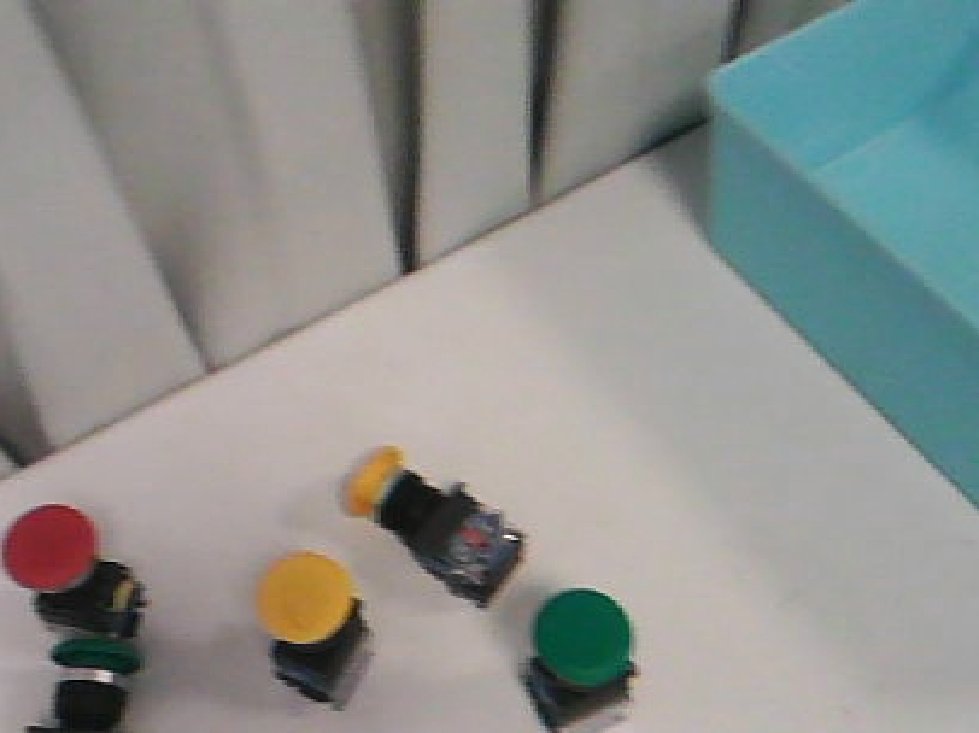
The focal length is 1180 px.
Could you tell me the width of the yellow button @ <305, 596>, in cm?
3.8 centimeters or so.
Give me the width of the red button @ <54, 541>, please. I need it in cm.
It measures about 3.6 centimeters.
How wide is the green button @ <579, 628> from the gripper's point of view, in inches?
I'd say 1.4 inches.
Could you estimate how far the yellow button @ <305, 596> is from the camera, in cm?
Estimated at 45.9 centimeters.
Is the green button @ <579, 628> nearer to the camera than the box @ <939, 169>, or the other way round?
I'd say the green button.
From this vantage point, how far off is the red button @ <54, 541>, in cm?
That's 47.7 centimeters.
